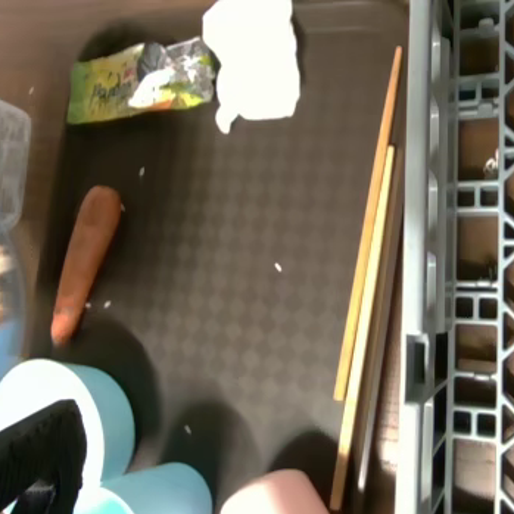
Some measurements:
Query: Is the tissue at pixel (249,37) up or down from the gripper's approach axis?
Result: up
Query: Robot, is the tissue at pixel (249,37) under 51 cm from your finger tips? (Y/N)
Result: Y
